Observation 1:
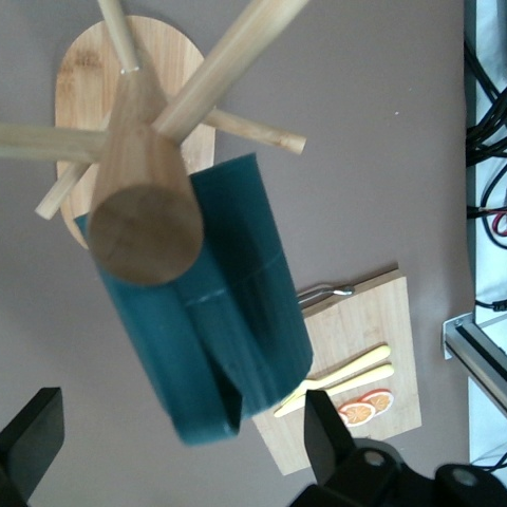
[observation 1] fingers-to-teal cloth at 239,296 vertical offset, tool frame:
up by 5.4cm
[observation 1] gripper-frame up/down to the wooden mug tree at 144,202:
up by 8.0cm
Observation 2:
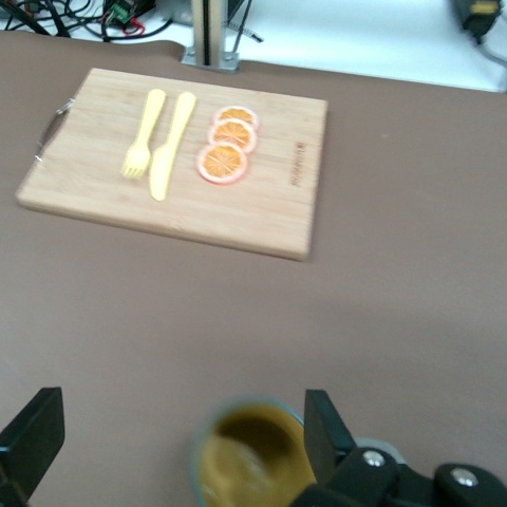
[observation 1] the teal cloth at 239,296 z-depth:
12.4cm
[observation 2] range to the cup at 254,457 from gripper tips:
13.3cm
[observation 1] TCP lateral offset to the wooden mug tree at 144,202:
left by 0.3cm
